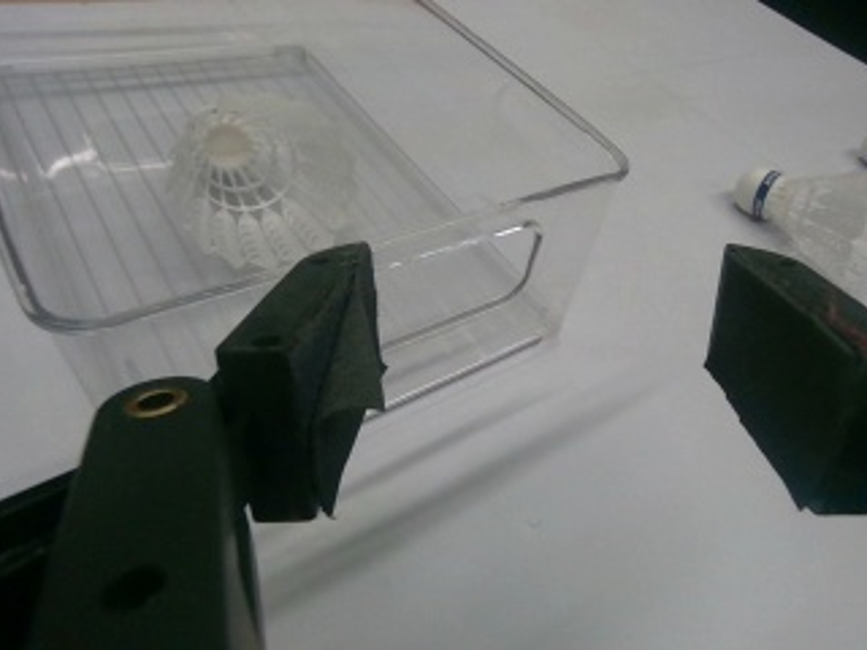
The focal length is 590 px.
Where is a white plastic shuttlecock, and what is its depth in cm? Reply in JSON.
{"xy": [261, 185], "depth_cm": 24.3}
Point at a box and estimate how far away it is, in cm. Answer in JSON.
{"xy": [480, 174], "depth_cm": 30.1}
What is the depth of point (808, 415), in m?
0.083
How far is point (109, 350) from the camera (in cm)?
11.1
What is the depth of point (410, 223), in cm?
26.2
